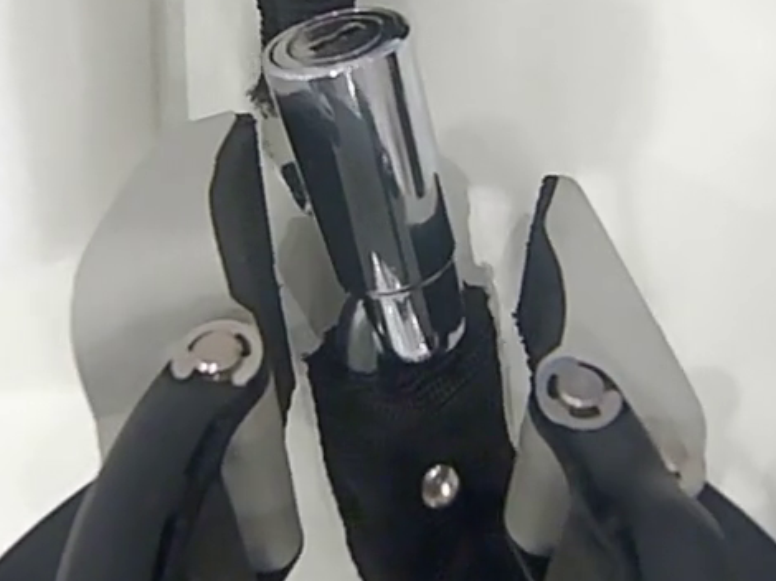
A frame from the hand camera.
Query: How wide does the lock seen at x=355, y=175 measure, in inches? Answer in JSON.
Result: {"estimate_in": 0.7}
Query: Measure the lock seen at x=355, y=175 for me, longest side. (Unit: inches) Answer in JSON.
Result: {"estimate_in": 1.9}
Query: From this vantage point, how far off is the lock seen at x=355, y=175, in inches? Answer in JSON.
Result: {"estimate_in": 3.8}
